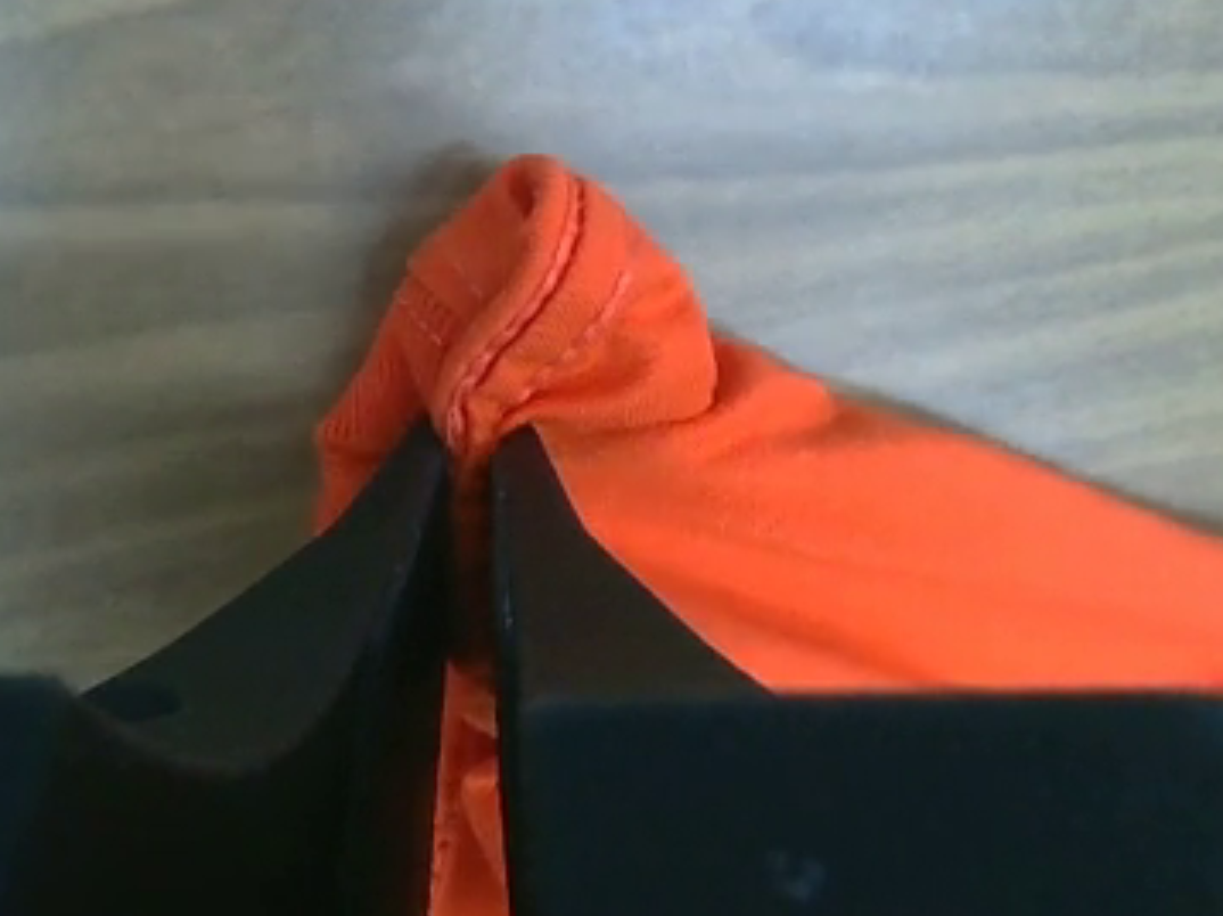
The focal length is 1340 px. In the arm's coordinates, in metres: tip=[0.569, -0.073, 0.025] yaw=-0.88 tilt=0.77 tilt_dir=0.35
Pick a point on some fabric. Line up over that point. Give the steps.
Fabric: pixel (845, 545)
Spot straight below the gripper: (460, 415)
Error right in the picture ≈ 0.049 m
Error up in the picture ≈ -0.021 m
Picture right, in the arm's axes = (cos(yaw), sin(yaw)) = (cos(-0.88), sin(-0.88)) = (0.637, -0.771)
Picture up, in the arm's axes = (-sin(yaw), cos(yaw)) = (0.771, 0.637)
Move = error right × picture right + error up × picture up = 0.049 × (0.637, -0.771) + (-0.021) × (0.771, 0.637) = (0.015, -0.051) m
New position = tip + move = (0.569, -0.073) + (0.015, -0.051) = (0.584, -0.124) m
Distance to move = √(0.015² + (-0.051)²) = 0.053 m
Lined up already (within 0.02 m)? 0.053 ≥ 0.02, so no
